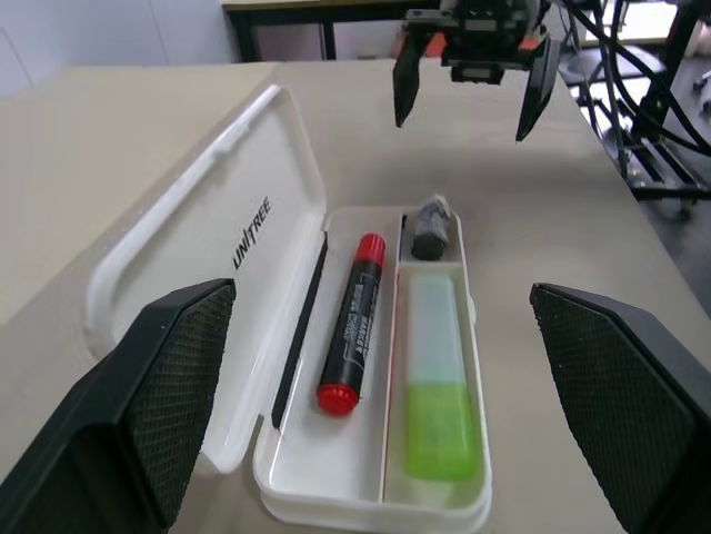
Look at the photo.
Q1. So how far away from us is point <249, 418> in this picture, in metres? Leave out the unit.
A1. 0.151

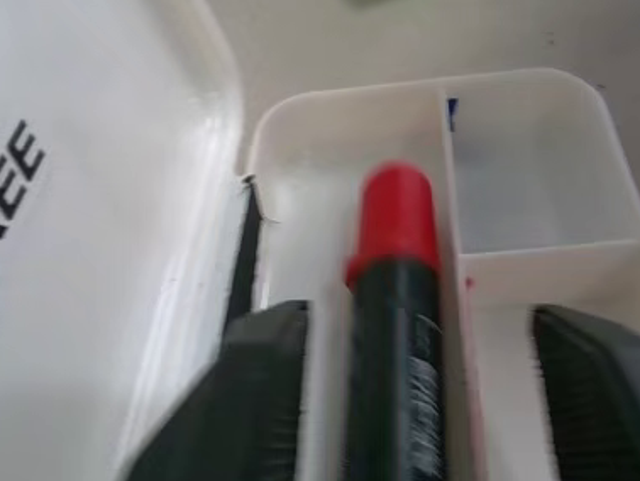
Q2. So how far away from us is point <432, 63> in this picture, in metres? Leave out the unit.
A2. 0.180

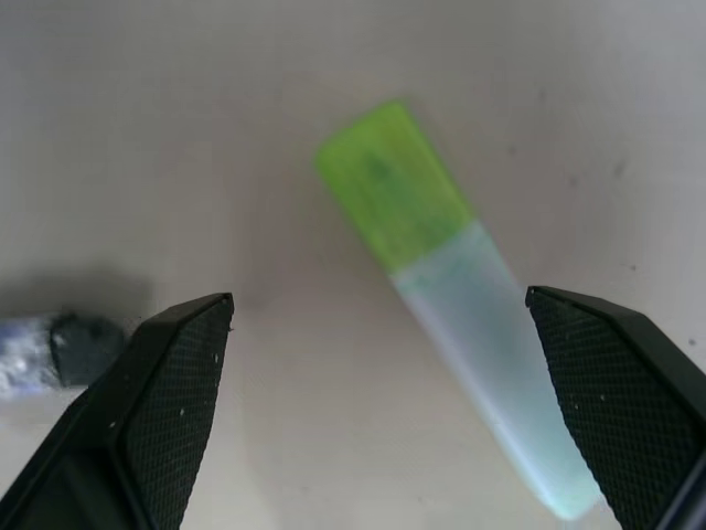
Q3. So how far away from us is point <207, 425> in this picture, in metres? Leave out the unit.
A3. 0.086

